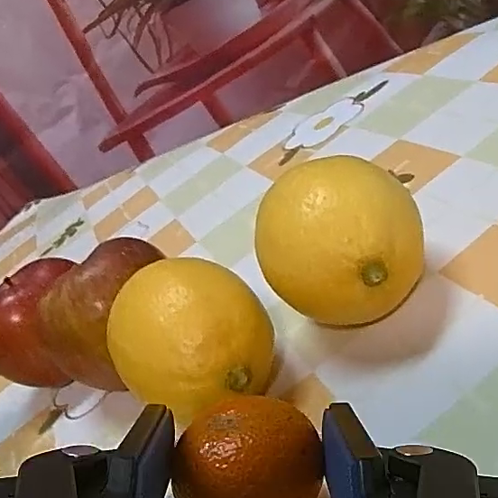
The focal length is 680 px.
If the picture stays fixed, which way must the frame move to put the resting lemon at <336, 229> in the centre, left or right?
right
Which is nearer to bumping into the bottom border of the picture: the orange at <251, 457> or the resting lemon?
the orange
Splitting the image with a vertical line between the orange at <251, 457> and the resting lemon, is the orange at <251, 457> in the right or left part?
left
